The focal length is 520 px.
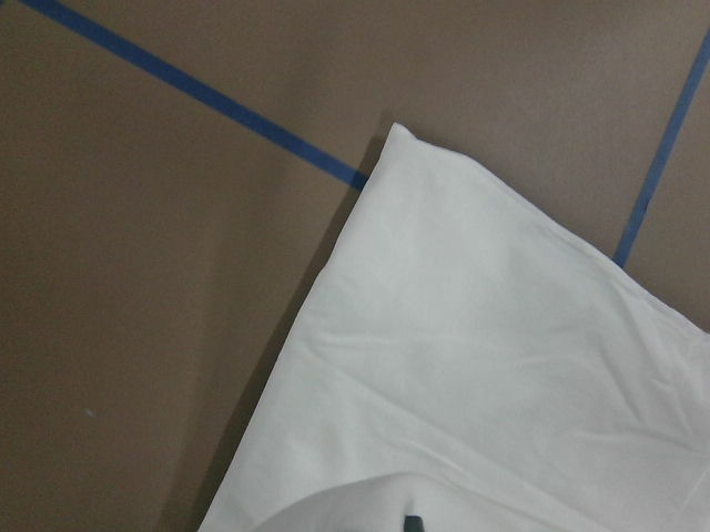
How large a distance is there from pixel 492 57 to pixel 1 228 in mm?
296

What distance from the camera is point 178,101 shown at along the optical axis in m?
0.284

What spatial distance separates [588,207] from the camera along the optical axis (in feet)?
1.088

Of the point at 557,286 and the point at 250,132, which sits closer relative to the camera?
the point at 250,132

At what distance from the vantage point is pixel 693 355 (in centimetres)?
34.0

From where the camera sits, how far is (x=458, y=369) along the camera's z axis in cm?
30.9

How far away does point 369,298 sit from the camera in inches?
11.60

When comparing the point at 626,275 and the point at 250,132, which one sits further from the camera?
the point at 626,275

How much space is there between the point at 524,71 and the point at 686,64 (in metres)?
0.123

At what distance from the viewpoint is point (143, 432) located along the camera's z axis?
275 millimetres

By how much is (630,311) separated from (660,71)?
0.539 ft

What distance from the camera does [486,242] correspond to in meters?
0.311

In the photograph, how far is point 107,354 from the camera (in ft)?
0.893

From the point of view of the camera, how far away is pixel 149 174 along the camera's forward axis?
0.918ft

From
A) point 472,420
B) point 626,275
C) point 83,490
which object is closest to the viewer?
point 83,490

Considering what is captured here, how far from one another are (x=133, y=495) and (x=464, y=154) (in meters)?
0.269

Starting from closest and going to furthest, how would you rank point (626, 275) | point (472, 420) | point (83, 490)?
1. point (83, 490)
2. point (472, 420)
3. point (626, 275)

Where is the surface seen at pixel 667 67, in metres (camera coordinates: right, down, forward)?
(0.211, -0.137, 0.348)

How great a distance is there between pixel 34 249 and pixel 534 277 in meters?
0.282

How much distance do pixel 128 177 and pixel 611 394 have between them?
31.7 centimetres

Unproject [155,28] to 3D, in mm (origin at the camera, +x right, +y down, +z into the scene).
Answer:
(-110, -133, 283)

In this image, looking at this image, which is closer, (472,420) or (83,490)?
(83,490)

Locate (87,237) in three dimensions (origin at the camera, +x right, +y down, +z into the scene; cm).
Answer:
(-14.2, -1.7, 27.3)
